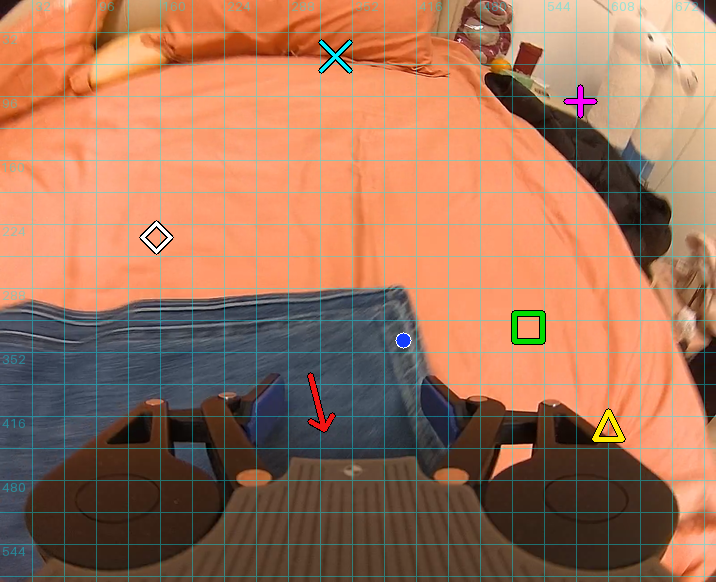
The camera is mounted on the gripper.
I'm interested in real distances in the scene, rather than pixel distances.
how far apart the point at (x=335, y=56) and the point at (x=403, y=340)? About 65.4cm.
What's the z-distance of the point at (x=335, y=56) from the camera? About 56.3cm.
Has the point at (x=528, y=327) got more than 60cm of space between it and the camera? No.
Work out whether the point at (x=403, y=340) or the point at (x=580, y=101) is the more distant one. The point at (x=580, y=101).
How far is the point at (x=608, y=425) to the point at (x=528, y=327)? About 14.0cm.
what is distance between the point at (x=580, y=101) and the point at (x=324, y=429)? About 175.8cm.
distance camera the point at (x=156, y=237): About 24.8cm.
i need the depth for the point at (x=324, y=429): About 18.5cm.
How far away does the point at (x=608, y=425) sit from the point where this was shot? About 24.6cm.
